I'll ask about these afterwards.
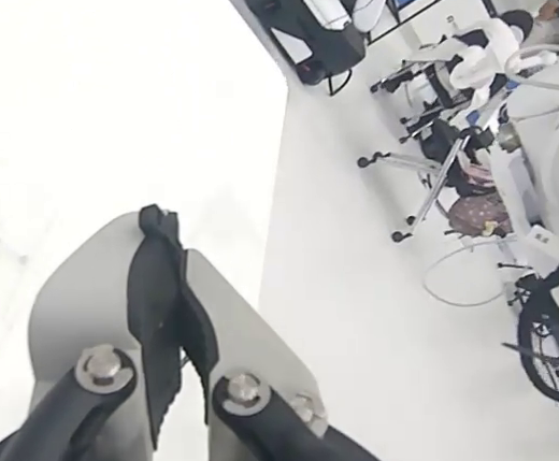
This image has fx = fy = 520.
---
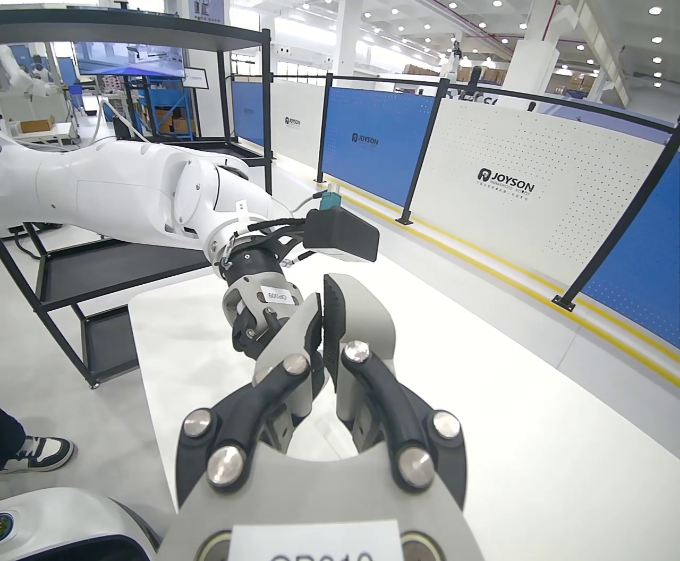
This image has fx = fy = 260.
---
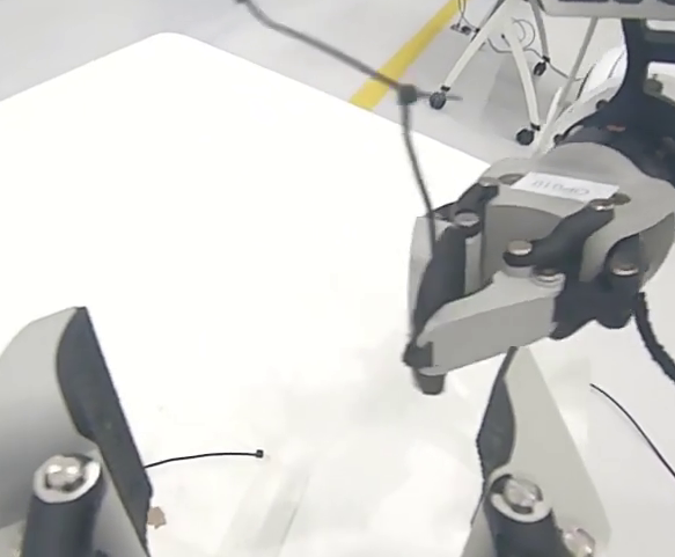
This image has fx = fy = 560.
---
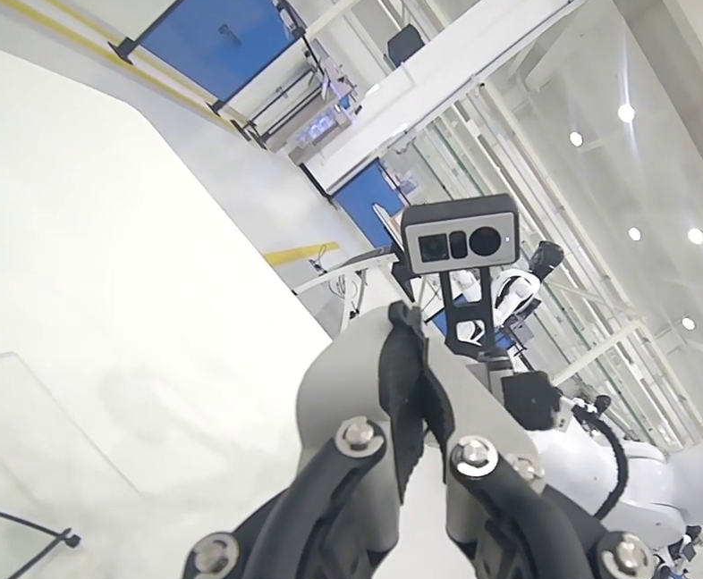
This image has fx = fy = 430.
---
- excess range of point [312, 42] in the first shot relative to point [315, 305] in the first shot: 0.51 meters
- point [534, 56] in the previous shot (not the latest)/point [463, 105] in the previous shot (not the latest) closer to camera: point [463, 105] in the previous shot (not the latest)
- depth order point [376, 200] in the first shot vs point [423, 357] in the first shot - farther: point [376, 200] in the first shot
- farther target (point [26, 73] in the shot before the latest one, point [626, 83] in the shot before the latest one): point [26, 73] in the shot before the latest one
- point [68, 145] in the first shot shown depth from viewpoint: 0.31 meters
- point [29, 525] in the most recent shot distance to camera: 0.19 meters
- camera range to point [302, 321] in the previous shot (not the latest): 0.42 meters
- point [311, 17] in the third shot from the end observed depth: 4.74 meters
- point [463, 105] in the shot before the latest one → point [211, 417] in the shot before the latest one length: 2.34 meters
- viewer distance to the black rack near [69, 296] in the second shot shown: 0.66 meters
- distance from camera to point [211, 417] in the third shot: 0.33 meters
